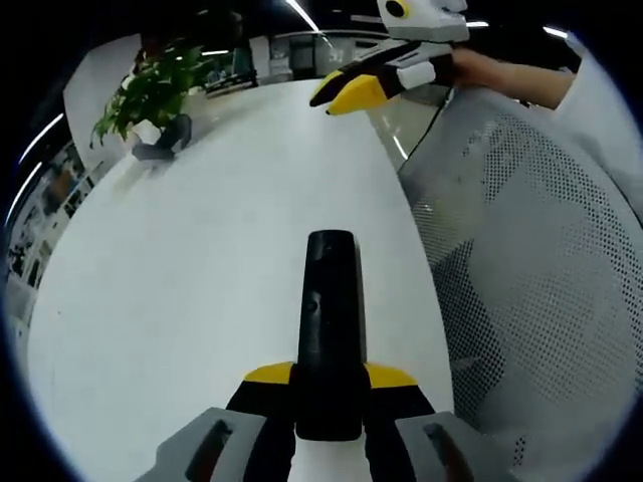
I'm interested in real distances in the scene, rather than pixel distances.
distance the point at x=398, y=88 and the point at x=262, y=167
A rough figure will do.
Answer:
Around 0.21 m.
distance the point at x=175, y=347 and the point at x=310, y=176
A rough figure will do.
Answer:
Around 0.24 m.
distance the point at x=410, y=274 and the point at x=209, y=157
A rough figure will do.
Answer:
Around 0.39 m.
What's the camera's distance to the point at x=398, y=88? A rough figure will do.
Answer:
Maybe 0.12 m.
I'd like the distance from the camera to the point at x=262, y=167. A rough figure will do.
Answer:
Somewhere near 0.27 m.
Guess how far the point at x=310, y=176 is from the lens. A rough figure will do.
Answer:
0.25 m.
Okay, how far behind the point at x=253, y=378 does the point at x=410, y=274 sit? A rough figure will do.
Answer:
0.08 m behind.
